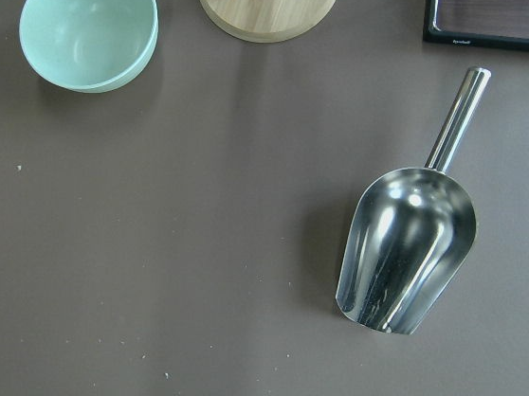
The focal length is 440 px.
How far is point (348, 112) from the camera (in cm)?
42.9
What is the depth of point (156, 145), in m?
0.444
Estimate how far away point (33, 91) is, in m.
0.469
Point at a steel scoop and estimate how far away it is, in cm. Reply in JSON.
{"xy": [411, 235], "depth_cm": 38.4}
